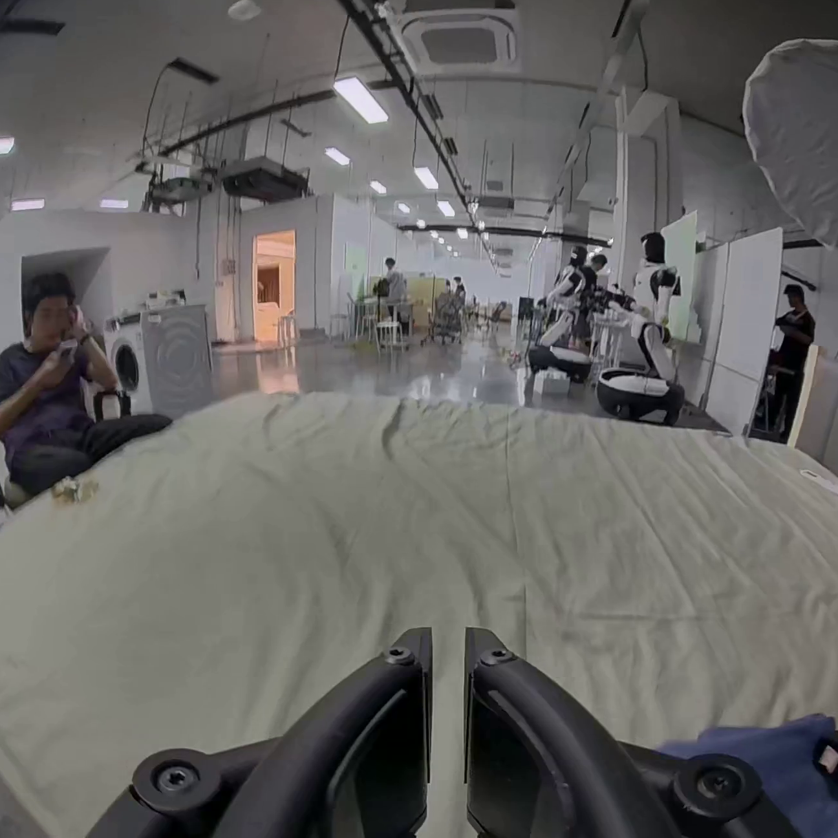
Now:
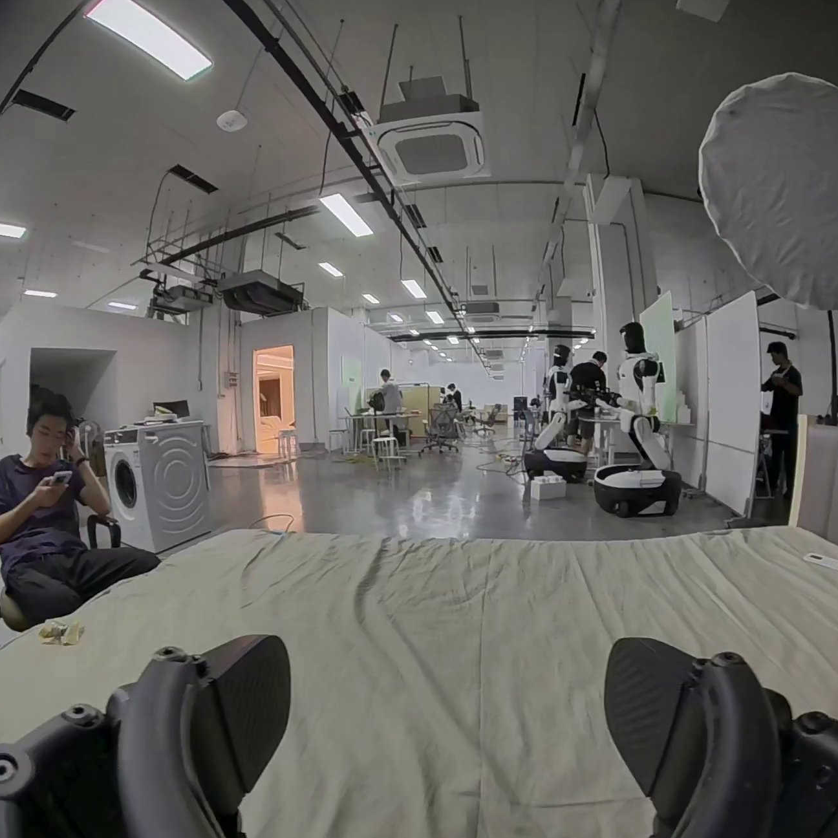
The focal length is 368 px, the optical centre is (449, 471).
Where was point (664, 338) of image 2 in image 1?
[684, 255]
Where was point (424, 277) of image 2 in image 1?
[438, 167]
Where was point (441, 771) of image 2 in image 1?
[485, 580]
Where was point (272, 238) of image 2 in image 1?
[277, 125]
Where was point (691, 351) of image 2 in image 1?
[709, 273]
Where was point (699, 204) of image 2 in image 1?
[738, 133]
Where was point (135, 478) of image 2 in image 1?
[137, 361]
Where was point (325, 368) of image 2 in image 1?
[328, 254]
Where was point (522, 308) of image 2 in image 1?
[538, 208]
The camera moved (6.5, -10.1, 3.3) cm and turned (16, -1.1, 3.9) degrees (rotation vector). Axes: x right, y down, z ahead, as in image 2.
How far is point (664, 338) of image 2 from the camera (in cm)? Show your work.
In image 1: (684, 255)
Lens distortion: too large to triangulate
Depth ≈ 346.3 cm
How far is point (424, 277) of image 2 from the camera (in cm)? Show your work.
In image 1: (438, 167)
Lens distortion: too large to triangulate
Depth ≈ 698.1 cm
